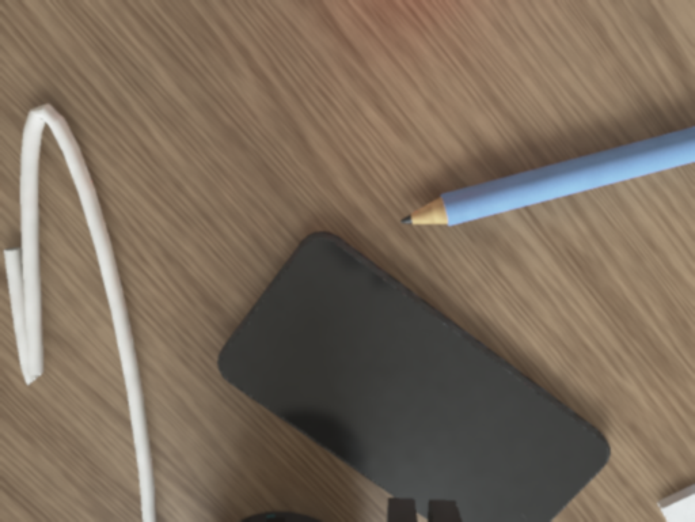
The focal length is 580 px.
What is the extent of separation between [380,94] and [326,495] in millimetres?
171

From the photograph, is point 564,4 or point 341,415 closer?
point 564,4

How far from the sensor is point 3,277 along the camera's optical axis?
0.238 m

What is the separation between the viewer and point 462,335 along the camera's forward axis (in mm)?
229

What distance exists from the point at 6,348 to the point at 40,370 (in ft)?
0.060

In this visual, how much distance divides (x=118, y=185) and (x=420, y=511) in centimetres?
18.3

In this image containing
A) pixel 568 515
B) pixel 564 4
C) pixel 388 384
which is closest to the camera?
pixel 564 4

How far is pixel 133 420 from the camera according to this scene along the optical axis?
24.5 cm

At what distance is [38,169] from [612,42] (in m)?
0.222

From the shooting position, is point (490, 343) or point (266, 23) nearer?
point (266, 23)

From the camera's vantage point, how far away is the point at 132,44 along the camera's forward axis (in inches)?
8.49

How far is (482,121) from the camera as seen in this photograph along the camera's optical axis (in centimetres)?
21.8

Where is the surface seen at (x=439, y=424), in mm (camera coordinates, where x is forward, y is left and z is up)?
(238, -37, -67)

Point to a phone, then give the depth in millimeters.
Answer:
(406, 392), 235 millimeters

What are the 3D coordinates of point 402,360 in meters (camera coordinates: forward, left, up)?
(0.232, -0.022, -0.040)

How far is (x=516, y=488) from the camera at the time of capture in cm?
24.3

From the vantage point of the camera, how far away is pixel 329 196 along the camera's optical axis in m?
0.226

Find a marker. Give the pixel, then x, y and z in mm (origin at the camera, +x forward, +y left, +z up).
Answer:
(559, 180), at (210, -77, 29)

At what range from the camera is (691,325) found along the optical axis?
0.233 meters
